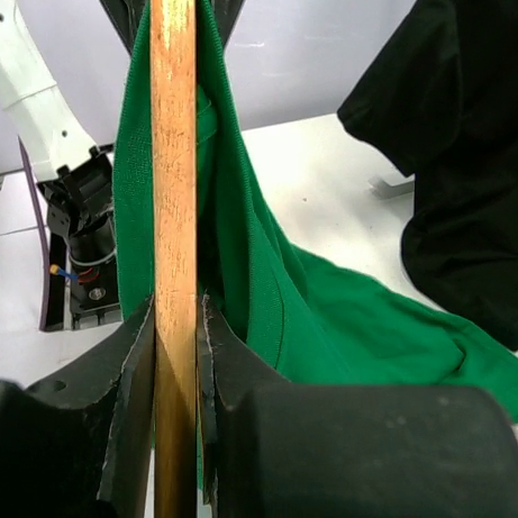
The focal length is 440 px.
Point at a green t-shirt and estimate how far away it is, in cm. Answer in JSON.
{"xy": [394, 332], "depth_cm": 42.7}
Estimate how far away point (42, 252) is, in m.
0.634
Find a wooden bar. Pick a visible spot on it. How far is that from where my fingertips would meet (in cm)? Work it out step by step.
Where the fingertips would meet: pixel (180, 304), depth ≈ 14.9 cm
Wooden bar: pixel (172, 388), depth ≈ 11.2 cm
Ahead = object depth - fingertip depth = 11.2 - 14.9 = -3.7 cm
Right of the fingertips ≈ -0.1 cm
Down from the fingertips ≈ 1.7 cm
Straight-line distance = sqrt(ahead^2 + right^2 + down^2) = sqrt((-3.7)^2 + (-0.1)^2 + 1.7^2) = 4.1 cm
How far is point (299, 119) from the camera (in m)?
0.877
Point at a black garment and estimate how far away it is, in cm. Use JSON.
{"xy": [454, 101], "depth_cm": 44.1}
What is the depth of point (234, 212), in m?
0.155
